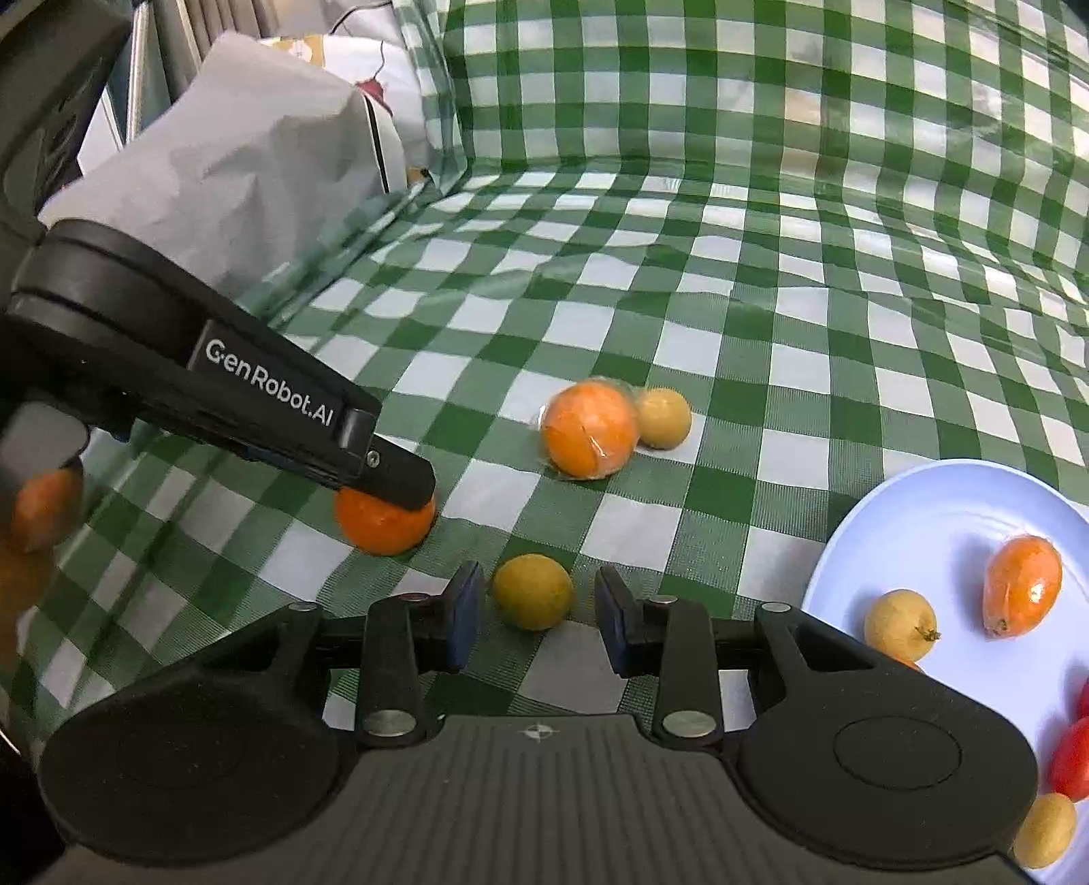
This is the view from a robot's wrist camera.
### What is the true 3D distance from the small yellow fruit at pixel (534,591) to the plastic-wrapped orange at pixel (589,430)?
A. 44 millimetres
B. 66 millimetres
B. 66 millimetres

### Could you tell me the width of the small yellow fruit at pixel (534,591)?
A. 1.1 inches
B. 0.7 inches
A. 1.1 inches

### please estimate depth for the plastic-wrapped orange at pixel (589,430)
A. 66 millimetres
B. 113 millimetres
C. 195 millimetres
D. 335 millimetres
C. 195 millimetres

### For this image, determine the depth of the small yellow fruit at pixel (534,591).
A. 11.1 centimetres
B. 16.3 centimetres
B. 16.3 centimetres

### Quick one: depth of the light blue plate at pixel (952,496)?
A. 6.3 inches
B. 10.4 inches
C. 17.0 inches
A. 6.3 inches

